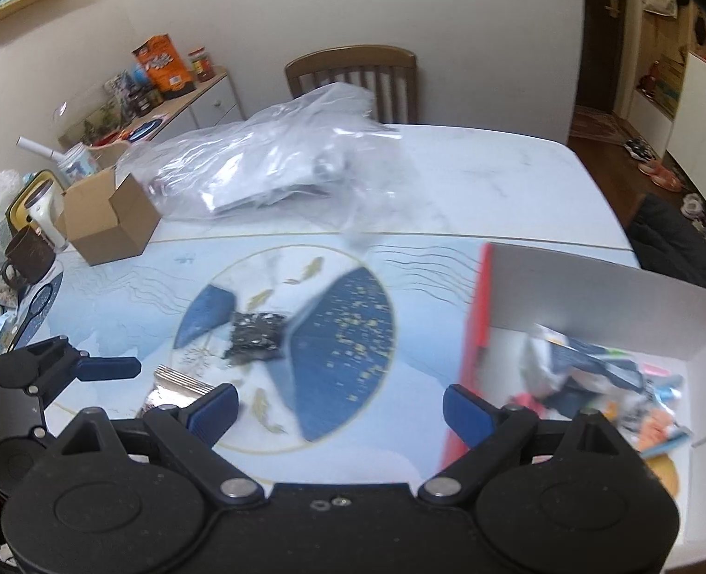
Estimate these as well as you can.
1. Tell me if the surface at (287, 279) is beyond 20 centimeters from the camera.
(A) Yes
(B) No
(A) Yes
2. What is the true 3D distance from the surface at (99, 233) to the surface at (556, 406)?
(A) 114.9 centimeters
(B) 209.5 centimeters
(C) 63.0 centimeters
(C) 63.0 centimeters
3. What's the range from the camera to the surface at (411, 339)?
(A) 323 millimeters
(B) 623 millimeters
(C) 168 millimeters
(A) 323 millimeters
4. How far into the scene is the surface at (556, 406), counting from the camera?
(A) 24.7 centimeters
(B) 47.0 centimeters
(A) 24.7 centimeters
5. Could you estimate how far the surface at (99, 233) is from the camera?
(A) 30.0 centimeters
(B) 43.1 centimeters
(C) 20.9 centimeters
(B) 43.1 centimeters
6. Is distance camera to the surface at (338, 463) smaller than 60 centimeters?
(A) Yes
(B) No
(A) Yes
